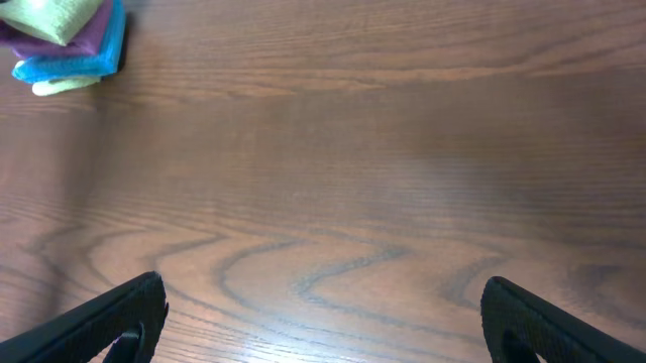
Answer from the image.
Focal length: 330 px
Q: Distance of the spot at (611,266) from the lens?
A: 25.4 cm.
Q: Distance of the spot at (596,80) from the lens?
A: 30.3 cm.
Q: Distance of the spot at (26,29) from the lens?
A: 46.1 cm.
